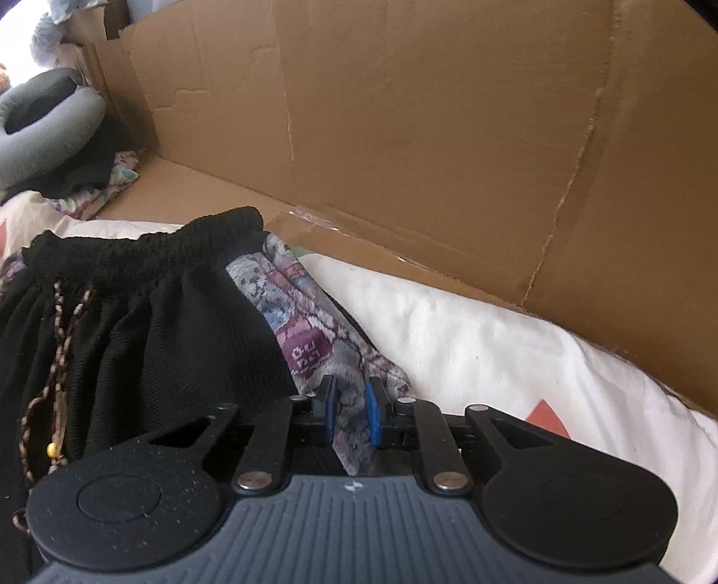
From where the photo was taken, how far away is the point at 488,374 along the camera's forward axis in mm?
169

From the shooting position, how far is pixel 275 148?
24.6 cm

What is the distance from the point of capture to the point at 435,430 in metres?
0.072

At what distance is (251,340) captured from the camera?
16.0cm

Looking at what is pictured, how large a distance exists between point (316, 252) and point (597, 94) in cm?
21.6

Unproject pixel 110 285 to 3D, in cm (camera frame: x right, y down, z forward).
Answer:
(-16.9, -1.2, 18.1)

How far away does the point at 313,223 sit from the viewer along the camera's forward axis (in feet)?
0.897

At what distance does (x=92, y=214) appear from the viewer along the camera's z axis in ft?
1.044

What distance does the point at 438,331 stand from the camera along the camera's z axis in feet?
0.620

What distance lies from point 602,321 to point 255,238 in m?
0.225

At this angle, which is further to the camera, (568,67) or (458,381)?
(458,381)

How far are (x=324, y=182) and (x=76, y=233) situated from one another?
288 millimetres

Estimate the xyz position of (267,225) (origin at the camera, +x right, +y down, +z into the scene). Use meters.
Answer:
(-0.077, -0.066, 0.274)

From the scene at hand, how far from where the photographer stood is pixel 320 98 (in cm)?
18.5

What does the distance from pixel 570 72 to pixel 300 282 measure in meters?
0.168

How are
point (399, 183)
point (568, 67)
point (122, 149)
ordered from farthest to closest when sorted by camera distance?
1. point (122, 149)
2. point (399, 183)
3. point (568, 67)

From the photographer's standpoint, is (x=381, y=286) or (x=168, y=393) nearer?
(x=168, y=393)

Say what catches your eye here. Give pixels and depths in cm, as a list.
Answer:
- patterned fabric [310, 324]: 16.2 cm
- shorts [134, 342]: 16.7 cm
- cardboard wall [426, 135]: 15.8 cm
